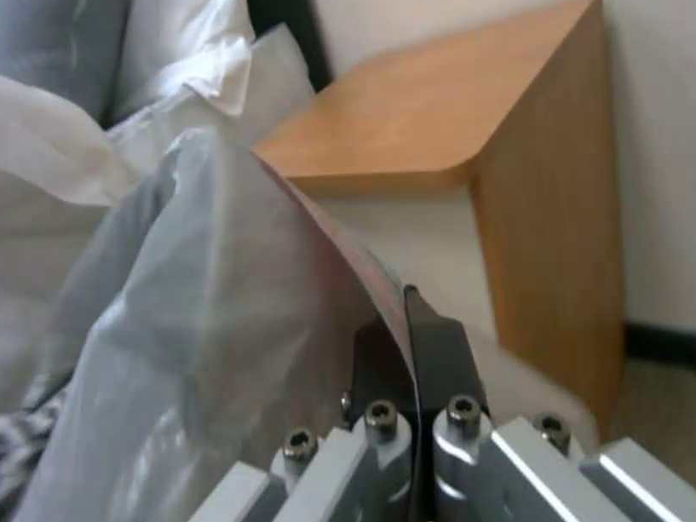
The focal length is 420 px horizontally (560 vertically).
Pick the nearer of the surface at (354,109) and the surface at (640,359). Use a full sentence. -> Out of the surface at (354,109) and the surface at (640,359), closest to the camera is the surface at (354,109).
Which is nearer to us in this shot, the surface at (595,378) or the surface at (242,82)? Use a full sentence. -> Between the surface at (242,82) and the surface at (595,378), the nearer to the camera turns out to be the surface at (595,378).
Report the point-to-point distance between the surface at (595,378) and the surface at (503,317). Use a full sentence. -> The distance separating the surface at (595,378) and the surface at (503,317) is roughly 0.290 m.
